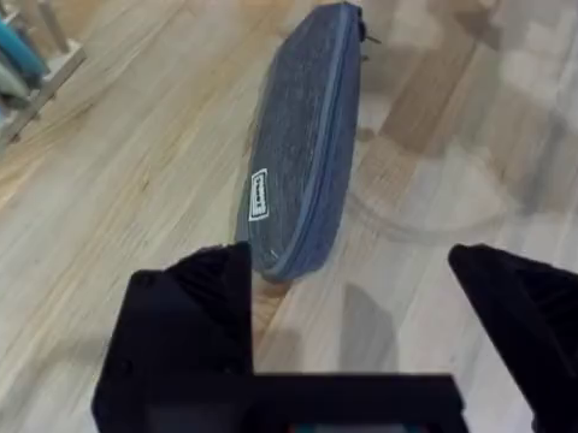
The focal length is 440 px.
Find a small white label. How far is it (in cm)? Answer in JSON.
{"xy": [258, 209], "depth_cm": 32.7}
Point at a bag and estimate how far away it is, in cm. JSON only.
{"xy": [289, 215], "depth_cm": 29.3}
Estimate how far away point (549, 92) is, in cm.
44.6
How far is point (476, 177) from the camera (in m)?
0.404
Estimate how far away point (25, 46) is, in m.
0.313
